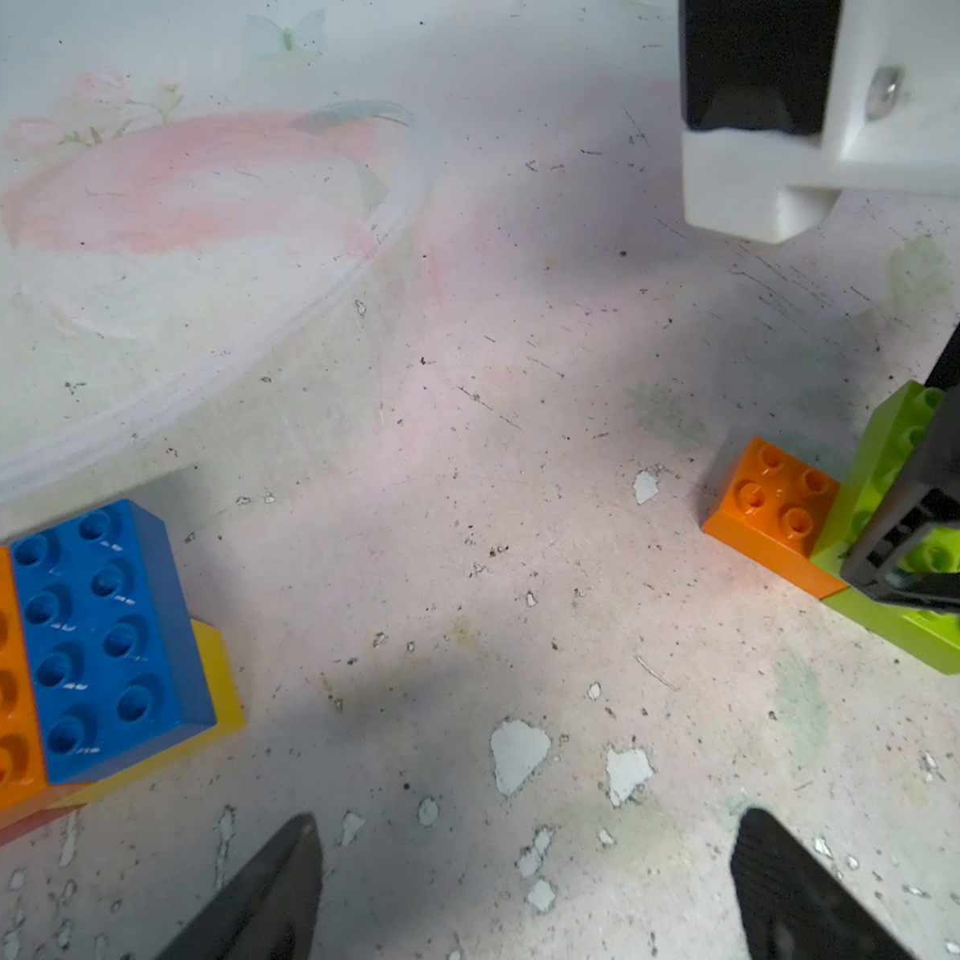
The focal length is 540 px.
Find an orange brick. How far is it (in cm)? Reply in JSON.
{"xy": [778, 498], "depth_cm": 18.2}
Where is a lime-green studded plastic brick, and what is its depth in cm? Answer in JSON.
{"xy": [948, 642], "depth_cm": 17.2}
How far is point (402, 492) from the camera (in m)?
0.20
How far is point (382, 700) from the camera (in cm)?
17.5
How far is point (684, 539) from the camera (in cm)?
19.7
